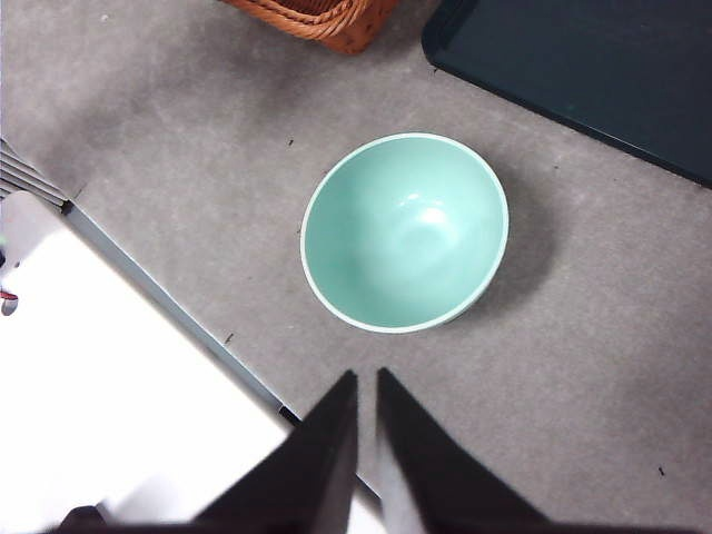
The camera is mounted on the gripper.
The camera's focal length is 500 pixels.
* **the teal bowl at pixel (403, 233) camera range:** 33.8 centimeters
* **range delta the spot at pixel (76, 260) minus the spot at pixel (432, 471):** 35.2 centimeters
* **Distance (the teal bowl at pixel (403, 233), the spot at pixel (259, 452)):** 17.1 centimeters
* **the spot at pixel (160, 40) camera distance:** 48.1 centimeters
